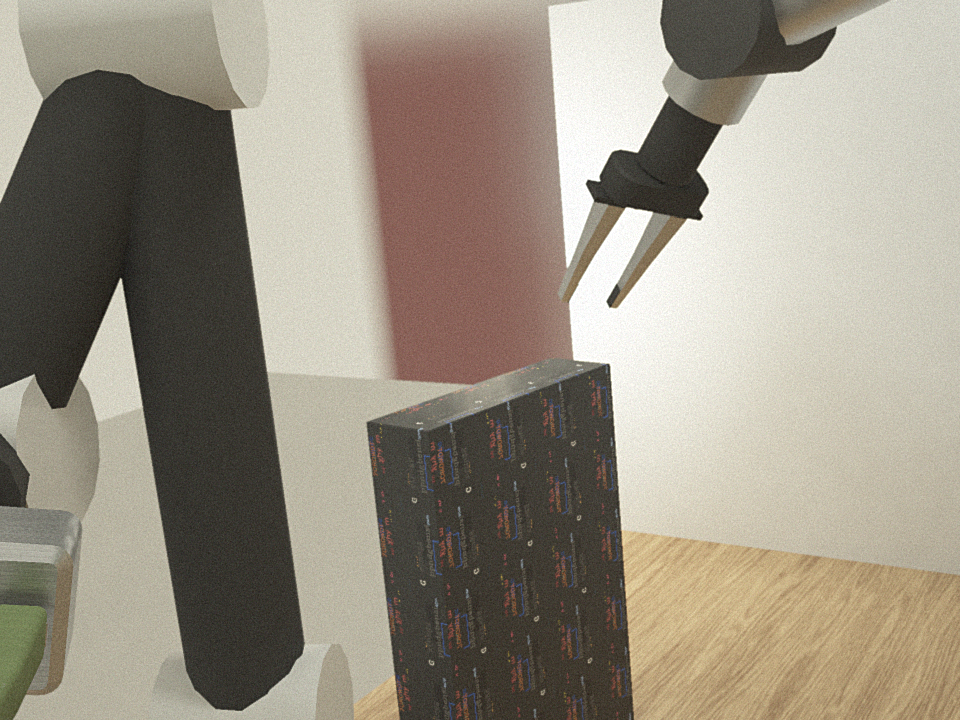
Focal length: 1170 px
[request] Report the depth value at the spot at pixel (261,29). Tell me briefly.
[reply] About 56.9 centimeters.
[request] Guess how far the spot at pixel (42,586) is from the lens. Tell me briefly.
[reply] Approximately 39.9 centimeters.
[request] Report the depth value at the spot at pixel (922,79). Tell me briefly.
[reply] Looks like 106.7 centimeters.
